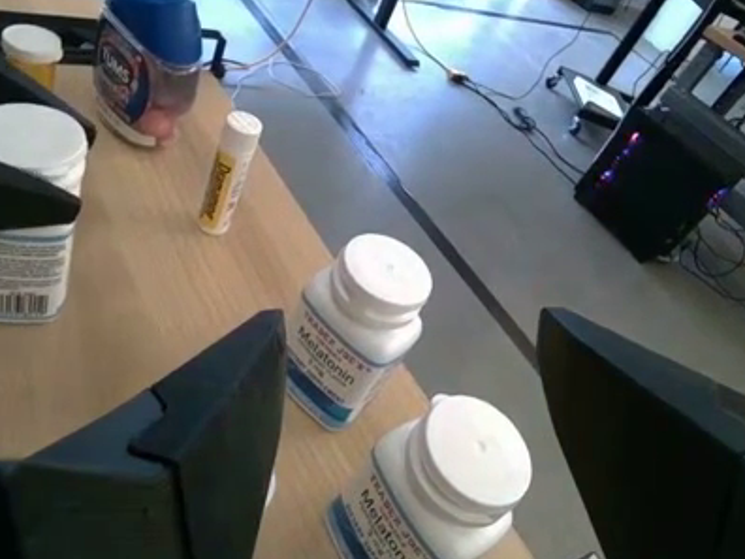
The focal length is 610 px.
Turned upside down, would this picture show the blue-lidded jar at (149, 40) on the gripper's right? Yes.
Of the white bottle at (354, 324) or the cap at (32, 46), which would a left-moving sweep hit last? The cap.
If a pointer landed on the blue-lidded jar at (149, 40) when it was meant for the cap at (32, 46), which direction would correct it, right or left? Left.
